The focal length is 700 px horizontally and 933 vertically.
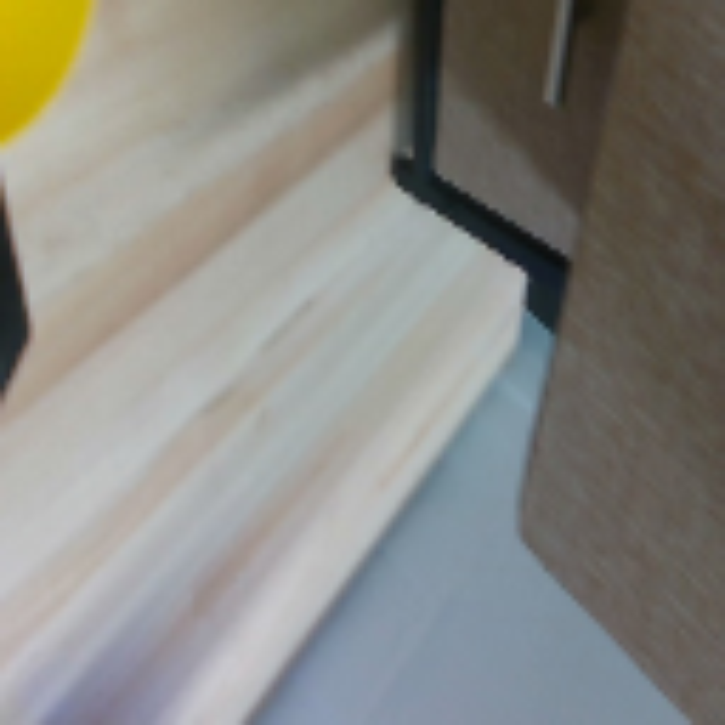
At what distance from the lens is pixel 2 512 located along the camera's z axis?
37.4 cm

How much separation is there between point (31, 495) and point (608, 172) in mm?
319

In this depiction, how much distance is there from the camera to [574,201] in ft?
1.571

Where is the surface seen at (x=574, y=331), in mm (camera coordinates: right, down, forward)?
(84, -9, 279)

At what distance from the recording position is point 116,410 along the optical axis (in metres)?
0.416

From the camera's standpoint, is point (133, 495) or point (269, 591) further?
point (269, 591)

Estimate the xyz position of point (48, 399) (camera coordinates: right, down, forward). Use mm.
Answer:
(-168, 15, 376)

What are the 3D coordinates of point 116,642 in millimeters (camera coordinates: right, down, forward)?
(-168, 144, 481)

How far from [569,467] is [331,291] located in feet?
0.965

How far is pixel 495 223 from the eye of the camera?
529 mm

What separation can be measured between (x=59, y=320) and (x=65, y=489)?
0.082 metres

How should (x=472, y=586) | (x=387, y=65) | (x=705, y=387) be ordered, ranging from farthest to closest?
(x=472, y=586) → (x=387, y=65) → (x=705, y=387)

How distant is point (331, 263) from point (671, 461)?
1.074 ft

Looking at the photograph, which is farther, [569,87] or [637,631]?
[569,87]

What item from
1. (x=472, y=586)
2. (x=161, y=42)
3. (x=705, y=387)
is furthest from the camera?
(x=472, y=586)

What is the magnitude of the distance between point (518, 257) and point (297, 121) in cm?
18.1

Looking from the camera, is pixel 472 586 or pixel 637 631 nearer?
pixel 637 631

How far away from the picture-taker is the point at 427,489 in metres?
0.832

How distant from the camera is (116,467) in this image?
43.0cm

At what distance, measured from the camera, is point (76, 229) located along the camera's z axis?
1.174 ft

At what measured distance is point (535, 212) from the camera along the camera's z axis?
50.3 centimetres

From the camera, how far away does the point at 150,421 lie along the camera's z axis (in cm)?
44.1

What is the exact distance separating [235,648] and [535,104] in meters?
0.412
